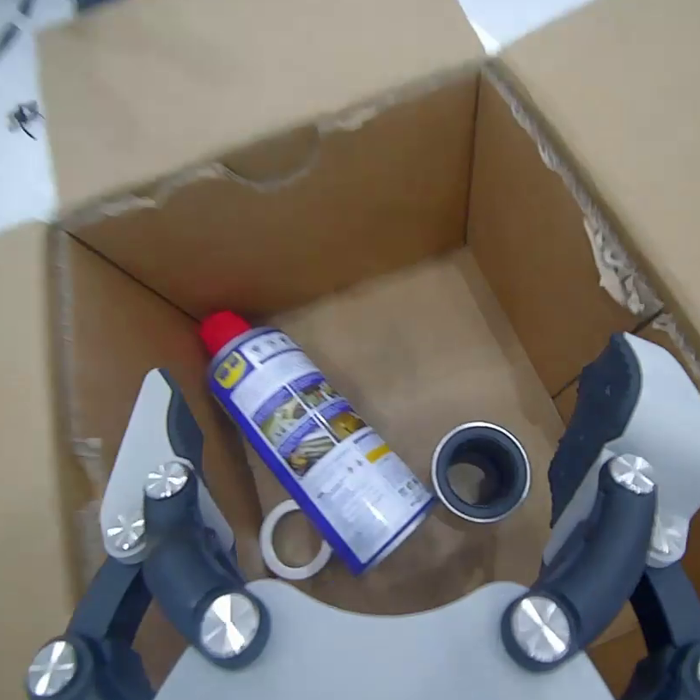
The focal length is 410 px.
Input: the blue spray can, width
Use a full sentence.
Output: The estimated width of the blue spray can is 2.3 inches.
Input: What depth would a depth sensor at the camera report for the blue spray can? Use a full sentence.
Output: The blue spray can lies at roughly 9.1 inches from the camera.
